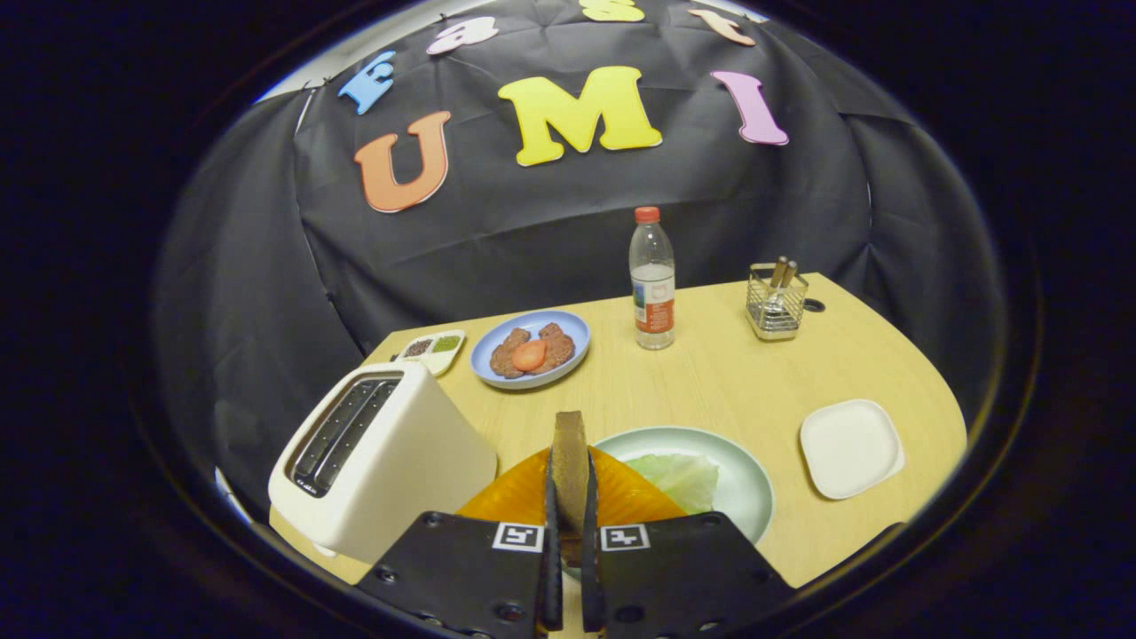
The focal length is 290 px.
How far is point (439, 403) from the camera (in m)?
0.21
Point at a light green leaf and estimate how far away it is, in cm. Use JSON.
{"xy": [678, 479], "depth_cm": 21.7}
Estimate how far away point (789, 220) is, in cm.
60.6
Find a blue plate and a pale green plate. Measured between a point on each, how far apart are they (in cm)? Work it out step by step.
Blue plate: at (573, 328), depth ≈ 51.7 cm
Pale green plate: at (748, 483), depth ≈ 18.8 cm
Gap across the image ≈ 23.1 cm
Depth gap = 51.7 - 18.8 = 32.9 cm
Straight-line distance = √(gap across the image² + depth gap²) = √(23.1² + 32.9²) = 40.2 cm
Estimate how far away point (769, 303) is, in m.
0.38
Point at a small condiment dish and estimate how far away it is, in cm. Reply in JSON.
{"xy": [431, 349], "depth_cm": 54.4}
